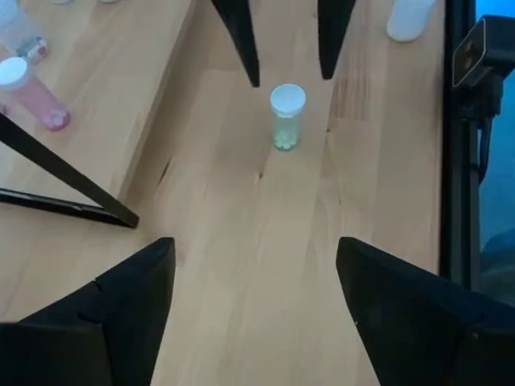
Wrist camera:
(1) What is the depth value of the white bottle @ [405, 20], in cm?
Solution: 32.2 centimeters
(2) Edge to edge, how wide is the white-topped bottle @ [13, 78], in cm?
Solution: 2.2 centimeters
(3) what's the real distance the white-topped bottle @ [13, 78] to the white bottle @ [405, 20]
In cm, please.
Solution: 34.0 centimeters
